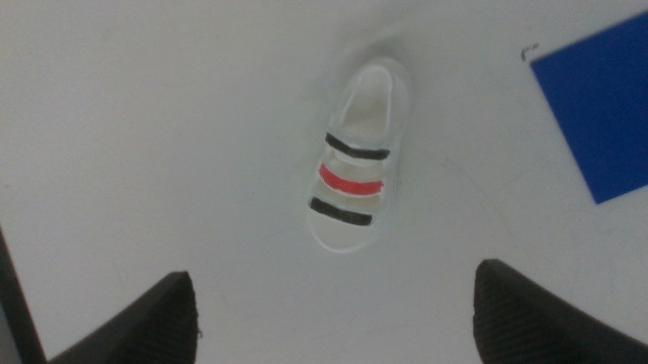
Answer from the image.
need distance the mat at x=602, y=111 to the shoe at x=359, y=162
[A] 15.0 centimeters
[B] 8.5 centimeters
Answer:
A
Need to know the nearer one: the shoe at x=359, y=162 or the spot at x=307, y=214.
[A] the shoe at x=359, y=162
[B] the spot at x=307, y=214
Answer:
A
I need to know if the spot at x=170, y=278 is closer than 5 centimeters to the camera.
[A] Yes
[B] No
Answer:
B
